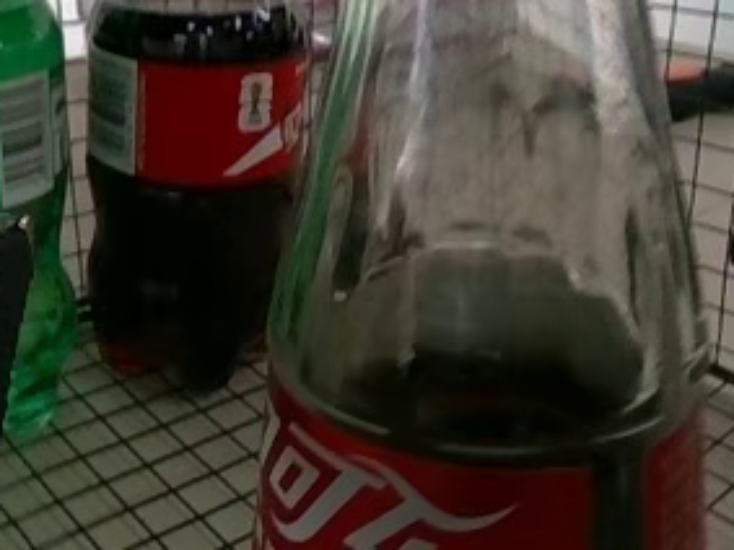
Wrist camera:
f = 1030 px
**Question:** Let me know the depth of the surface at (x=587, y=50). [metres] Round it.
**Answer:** Maybe 0.10 m.

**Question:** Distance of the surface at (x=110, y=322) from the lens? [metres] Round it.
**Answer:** The surface at (x=110, y=322) sits about 0.30 m away.

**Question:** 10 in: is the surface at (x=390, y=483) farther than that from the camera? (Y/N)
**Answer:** N.

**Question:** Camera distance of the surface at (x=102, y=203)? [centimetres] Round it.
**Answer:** It's 28 cm away.

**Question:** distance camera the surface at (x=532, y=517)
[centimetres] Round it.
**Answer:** I'd say 10 cm.

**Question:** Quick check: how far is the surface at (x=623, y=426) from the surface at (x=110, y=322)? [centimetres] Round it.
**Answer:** I get 22 cm.

